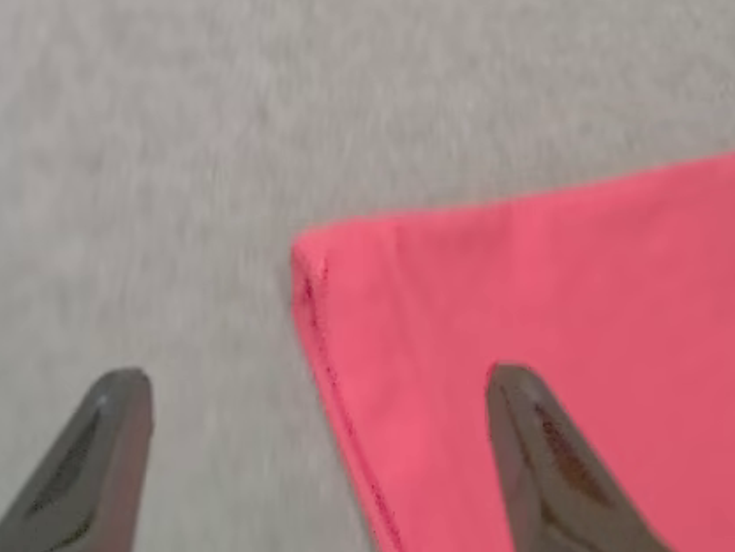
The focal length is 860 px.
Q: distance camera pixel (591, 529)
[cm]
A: roughly 8.0 cm
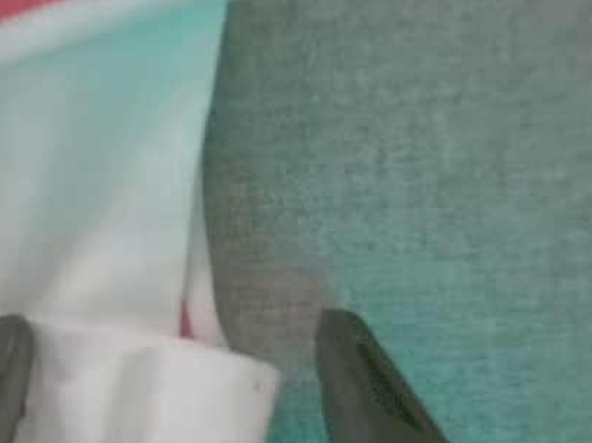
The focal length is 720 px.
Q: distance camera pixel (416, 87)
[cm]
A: roughly 10.9 cm
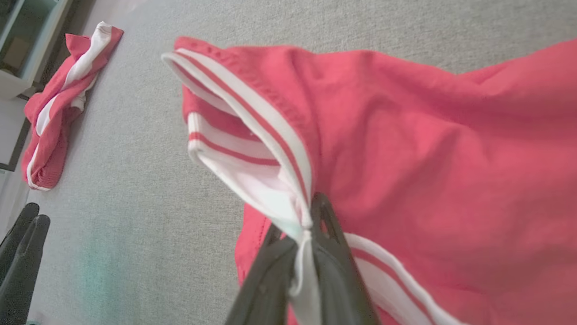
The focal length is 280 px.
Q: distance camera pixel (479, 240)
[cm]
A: roughly 10.8 cm
